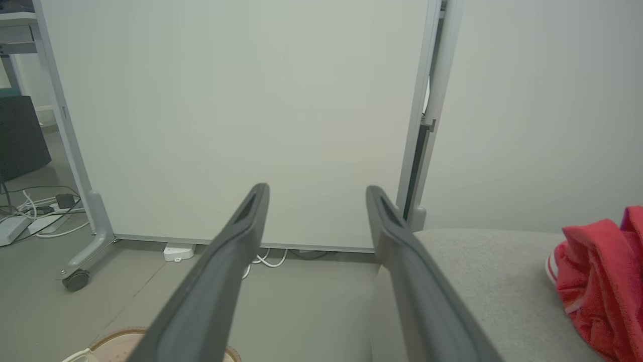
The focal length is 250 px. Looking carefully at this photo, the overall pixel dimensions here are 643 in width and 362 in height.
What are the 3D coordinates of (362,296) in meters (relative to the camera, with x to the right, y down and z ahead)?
(0.128, 0.352, 0.730)

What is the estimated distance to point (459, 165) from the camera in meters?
0.683

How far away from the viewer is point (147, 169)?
73.1cm

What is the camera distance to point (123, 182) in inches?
29.59

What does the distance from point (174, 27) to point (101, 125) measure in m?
0.363

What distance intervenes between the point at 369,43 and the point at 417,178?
385mm

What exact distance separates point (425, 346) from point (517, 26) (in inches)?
29.82

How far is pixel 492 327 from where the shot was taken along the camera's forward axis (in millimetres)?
258

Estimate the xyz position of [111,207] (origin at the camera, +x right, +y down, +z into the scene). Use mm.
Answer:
(-688, 97, 792)

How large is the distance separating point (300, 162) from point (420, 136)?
13.35 inches

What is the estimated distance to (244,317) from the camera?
2.140 feet

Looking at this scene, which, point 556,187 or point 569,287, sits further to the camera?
point 556,187

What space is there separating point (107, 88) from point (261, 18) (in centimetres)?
46.2

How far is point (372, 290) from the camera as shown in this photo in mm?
753

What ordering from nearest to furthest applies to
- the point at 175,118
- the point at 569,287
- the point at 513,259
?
the point at 569,287
the point at 513,259
the point at 175,118

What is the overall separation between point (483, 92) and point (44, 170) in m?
2.434

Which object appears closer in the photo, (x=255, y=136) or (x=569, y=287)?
(x=569, y=287)

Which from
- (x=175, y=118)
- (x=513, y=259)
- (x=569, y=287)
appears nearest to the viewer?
(x=569, y=287)

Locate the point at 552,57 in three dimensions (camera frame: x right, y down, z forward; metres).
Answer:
(0.558, -0.290, 0.557)

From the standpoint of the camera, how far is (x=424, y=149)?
675 millimetres

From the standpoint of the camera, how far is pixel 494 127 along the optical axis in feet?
2.081

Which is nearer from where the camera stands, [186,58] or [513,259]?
[513,259]

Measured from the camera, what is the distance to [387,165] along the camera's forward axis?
2.284ft
